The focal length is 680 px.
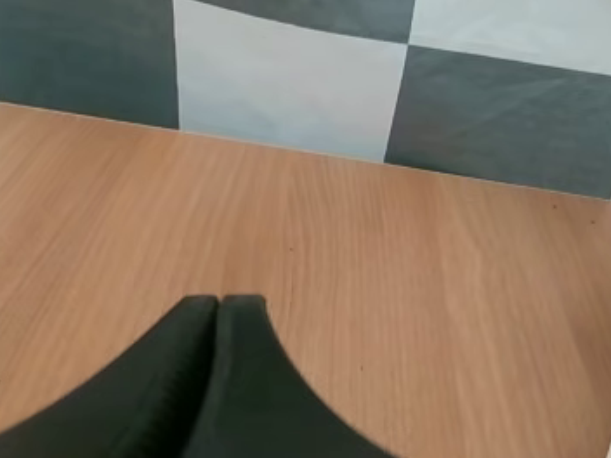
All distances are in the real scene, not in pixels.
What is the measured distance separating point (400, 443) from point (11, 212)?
23.7cm

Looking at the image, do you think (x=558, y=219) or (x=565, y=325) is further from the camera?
(x=558, y=219)

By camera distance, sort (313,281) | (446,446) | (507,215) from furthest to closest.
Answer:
(507,215) > (313,281) > (446,446)

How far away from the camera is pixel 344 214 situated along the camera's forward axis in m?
0.401

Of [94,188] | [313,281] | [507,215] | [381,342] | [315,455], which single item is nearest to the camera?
[315,455]

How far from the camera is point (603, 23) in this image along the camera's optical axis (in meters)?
0.404

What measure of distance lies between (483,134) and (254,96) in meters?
0.155

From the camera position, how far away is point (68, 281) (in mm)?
325

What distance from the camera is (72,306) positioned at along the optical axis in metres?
0.313

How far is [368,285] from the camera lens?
0.350 metres

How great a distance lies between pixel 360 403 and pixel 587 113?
263 millimetres

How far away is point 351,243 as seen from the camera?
0.377 m

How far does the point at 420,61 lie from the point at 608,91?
0.400 feet

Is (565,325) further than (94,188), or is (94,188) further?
(94,188)

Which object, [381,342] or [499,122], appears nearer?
[381,342]

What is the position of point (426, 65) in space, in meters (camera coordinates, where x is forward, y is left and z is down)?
(0.426, -0.077, -0.105)

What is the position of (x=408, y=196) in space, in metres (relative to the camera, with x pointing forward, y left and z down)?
(0.425, -0.065, -0.020)

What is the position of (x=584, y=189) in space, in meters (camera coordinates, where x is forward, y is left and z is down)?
(0.453, -0.189, -0.027)

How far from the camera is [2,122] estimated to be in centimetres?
43.9

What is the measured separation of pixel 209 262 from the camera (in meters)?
0.350

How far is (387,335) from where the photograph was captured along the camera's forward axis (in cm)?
32.1

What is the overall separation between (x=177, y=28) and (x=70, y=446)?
40.0cm

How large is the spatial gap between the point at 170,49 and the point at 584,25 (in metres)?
0.264
